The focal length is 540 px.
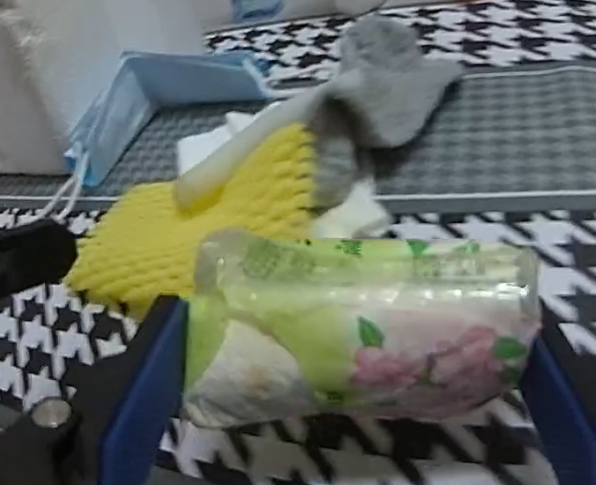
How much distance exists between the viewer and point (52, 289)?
0.230 metres

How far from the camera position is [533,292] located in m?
0.096

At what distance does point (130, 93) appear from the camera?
319 millimetres

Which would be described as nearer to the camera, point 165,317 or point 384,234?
point 165,317

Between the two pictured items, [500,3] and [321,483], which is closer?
[321,483]

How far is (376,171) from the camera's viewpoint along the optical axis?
0.751 feet

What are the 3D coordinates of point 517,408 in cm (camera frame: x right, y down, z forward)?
(5.7, 4.6, 13.2)

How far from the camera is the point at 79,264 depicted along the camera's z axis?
21.9 centimetres

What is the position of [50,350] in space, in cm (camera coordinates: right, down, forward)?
(-10.0, 4.6, 20.0)

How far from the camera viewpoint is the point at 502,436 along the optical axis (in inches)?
5.05

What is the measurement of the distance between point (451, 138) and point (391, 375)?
158 mm

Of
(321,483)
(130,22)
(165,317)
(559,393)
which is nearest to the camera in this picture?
(559,393)

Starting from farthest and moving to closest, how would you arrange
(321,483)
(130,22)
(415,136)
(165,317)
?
1. (130,22)
2. (415,136)
3. (321,483)
4. (165,317)

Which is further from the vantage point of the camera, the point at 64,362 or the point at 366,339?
the point at 64,362

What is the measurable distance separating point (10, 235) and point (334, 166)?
0.400 feet

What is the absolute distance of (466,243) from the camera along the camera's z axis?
0.358ft

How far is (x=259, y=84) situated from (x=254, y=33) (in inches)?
5.90

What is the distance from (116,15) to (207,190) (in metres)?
0.177

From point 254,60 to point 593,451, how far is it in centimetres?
26.9

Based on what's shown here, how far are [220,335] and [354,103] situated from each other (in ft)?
0.407

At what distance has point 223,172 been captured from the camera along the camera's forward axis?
20.9 centimetres

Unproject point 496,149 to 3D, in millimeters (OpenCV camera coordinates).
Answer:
(85, -39, 218)

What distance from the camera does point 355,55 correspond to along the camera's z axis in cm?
27.3
